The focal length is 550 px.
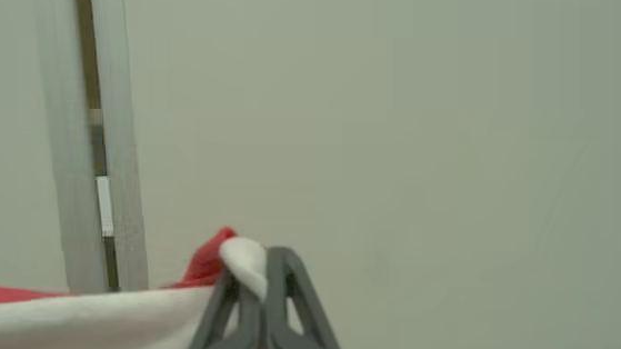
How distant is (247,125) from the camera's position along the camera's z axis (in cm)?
52.6

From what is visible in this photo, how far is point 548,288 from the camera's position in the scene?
53.3cm

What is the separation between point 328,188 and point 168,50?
20.3cm

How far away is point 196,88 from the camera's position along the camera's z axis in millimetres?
526

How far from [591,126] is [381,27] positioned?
0.698ft

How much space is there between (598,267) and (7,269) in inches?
22.53

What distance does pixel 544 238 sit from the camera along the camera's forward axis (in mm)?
534

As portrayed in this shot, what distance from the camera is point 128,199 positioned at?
0.523m

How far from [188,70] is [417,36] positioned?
8.48 inches

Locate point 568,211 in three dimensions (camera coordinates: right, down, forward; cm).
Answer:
(23.7, 3.6, 53.6)

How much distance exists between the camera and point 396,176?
1.741ft

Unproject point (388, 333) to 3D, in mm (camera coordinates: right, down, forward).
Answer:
(75, 153, 527)

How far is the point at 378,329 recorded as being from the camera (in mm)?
526

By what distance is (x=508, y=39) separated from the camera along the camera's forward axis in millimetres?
534

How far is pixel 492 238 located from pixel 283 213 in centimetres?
19.6

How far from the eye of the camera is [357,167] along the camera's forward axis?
0.530 metres

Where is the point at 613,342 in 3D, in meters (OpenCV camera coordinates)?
(0.284, 0.159, 0.534)

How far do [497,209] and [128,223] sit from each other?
352mm
